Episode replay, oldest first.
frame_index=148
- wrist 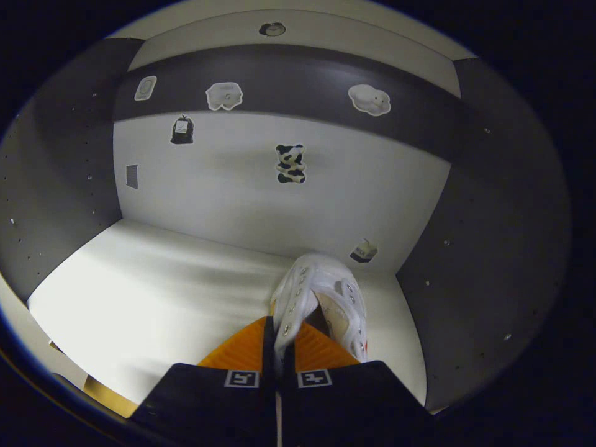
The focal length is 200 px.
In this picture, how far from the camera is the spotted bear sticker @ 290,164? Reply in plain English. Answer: I'd say 212 mm.
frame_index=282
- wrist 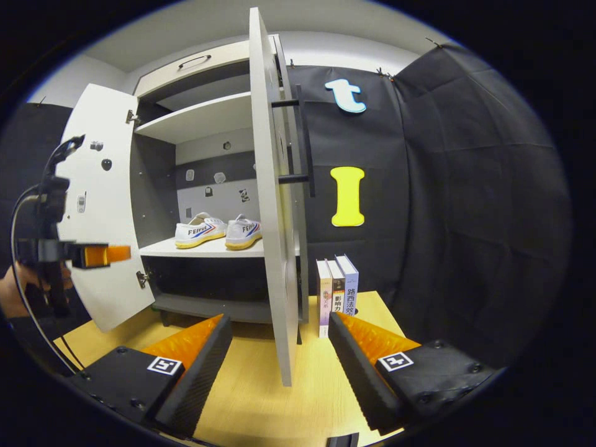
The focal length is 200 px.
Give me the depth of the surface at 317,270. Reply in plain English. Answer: Approximately 582 mm.
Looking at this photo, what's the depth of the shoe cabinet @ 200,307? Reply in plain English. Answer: Maybe 468 mm.
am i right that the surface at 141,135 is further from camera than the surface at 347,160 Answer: nope
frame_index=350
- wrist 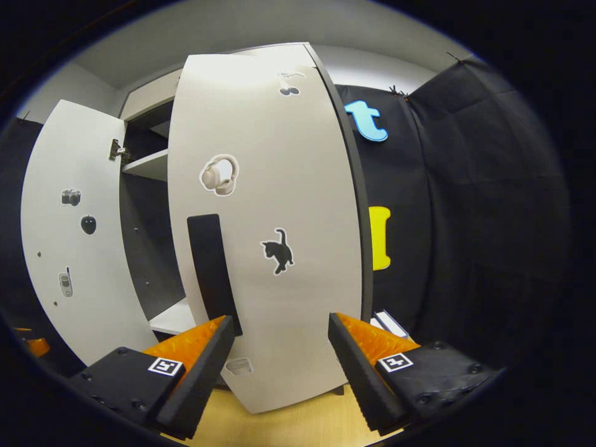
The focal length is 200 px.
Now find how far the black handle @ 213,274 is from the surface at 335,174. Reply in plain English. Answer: Close to 228 mm.
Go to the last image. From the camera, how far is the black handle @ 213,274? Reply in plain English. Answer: I'd say 226 mm.
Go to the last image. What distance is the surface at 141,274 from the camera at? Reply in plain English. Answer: The camera is 364 mm from the surface at 141,274.
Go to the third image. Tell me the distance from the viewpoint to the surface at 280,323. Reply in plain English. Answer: Maybe 268 mm.
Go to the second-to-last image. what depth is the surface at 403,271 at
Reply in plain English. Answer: I'd estimate 939 mm.
